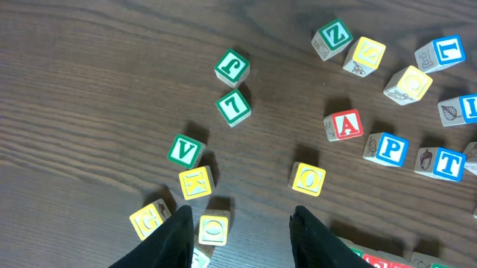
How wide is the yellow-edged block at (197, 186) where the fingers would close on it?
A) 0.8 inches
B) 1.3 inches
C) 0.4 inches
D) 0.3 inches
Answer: B
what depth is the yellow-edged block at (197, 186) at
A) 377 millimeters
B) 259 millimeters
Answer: B
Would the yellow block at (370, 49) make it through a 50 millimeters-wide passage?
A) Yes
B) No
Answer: A
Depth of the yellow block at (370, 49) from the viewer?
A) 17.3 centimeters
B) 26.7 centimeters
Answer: B
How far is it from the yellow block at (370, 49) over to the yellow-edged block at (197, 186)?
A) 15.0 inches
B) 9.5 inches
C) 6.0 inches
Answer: B
